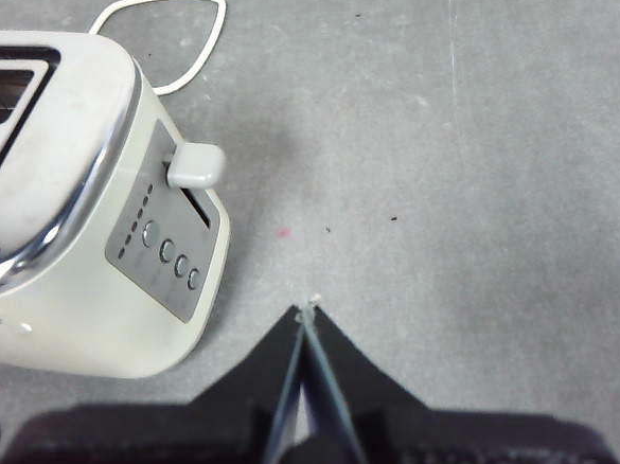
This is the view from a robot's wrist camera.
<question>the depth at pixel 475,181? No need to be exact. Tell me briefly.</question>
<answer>Looks like 379 millimetres.</answer>
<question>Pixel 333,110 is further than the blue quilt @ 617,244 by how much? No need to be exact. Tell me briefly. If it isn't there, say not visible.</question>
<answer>not visible</answer>
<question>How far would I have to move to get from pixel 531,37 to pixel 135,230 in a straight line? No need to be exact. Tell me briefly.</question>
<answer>That's roughly 395 millimetres.</answer>
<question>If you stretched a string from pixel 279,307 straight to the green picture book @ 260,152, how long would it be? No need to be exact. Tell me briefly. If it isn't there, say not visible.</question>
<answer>not visible</answer>
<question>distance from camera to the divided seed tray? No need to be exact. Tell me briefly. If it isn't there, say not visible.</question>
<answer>not visible</answer>
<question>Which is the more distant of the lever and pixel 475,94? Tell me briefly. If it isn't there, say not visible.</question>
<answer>The more distant is pixel 475,94.</answer>
